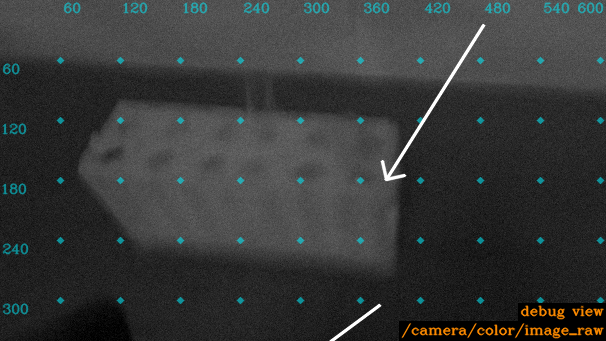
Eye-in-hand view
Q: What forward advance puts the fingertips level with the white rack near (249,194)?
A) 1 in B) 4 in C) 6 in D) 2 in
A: C
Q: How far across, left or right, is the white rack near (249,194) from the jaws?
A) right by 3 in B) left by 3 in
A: B
